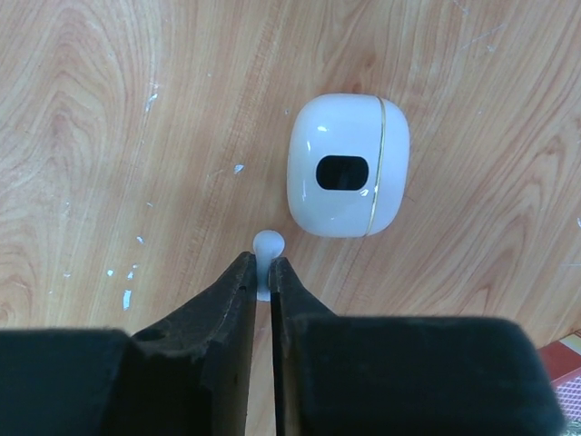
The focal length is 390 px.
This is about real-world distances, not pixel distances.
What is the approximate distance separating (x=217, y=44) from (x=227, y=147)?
0.121 ft

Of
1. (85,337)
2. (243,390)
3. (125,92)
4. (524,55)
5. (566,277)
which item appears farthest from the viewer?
(566,277)

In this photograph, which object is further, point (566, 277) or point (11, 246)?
point (566, 277)

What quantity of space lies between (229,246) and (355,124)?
0.07 metres

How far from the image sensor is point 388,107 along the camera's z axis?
0.14 m

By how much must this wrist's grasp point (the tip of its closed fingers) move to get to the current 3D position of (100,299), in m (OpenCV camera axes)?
(-0.066, 0.016, 0.005)

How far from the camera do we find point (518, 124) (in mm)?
176

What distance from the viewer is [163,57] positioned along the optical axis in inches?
5.31

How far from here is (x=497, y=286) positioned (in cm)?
20.0

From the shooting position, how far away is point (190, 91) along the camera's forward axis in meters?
0.14

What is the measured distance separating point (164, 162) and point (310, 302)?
83 millimetres

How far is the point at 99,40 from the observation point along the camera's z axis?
12.9cm

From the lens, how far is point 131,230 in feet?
0.49

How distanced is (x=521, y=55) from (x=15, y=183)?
0.21 m

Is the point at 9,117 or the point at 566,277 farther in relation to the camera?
the point at 566,277

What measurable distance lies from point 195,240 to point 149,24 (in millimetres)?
80

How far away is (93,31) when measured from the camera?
12.8 cm

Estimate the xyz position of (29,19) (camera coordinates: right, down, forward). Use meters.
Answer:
(-0.085, -0.065, 0.122)

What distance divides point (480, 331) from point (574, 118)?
194mm

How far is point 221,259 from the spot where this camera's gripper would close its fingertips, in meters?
0.02

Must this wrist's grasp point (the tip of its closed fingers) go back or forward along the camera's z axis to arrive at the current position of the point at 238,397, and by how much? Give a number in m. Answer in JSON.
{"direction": "back", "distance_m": 0.050}

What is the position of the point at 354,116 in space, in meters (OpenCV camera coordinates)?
(0.022, -0.035, 0.135)

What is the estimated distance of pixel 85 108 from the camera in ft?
0.44

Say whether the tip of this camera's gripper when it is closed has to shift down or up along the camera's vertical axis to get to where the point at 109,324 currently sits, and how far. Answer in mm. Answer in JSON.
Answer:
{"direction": "down", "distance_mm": 27}

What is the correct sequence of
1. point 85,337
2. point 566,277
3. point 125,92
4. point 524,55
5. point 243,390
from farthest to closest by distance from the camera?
1. point 566,277
2. point 524,55
3. point 125,92
4. point 243,390
5. point 85,337

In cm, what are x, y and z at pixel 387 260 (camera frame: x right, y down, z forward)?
(4.4, 1.9, 18.0)
